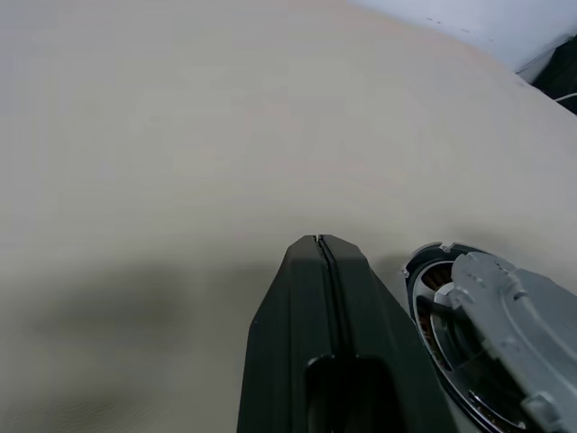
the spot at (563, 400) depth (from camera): 9.8 cm
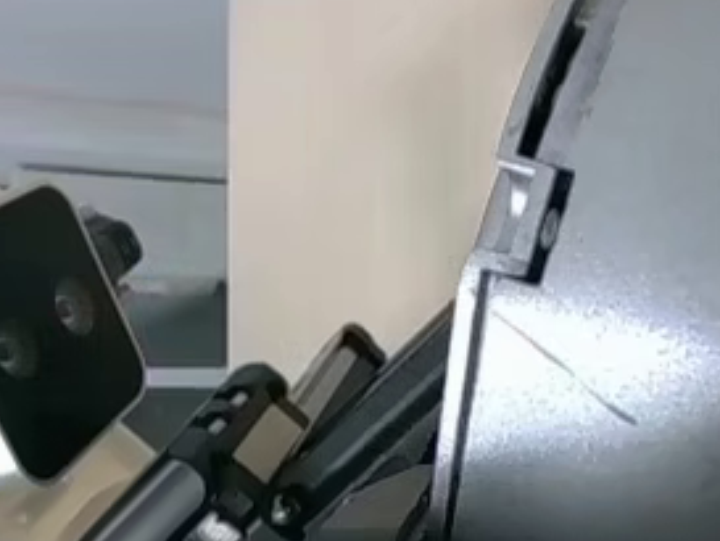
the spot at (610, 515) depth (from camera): 7.3 cm
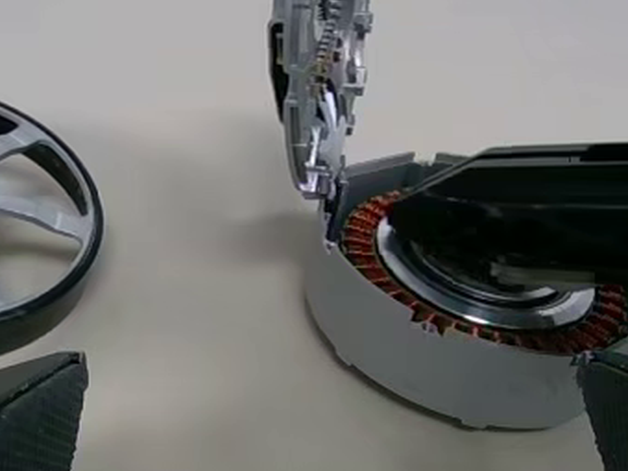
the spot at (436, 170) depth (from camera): 22.7 cm
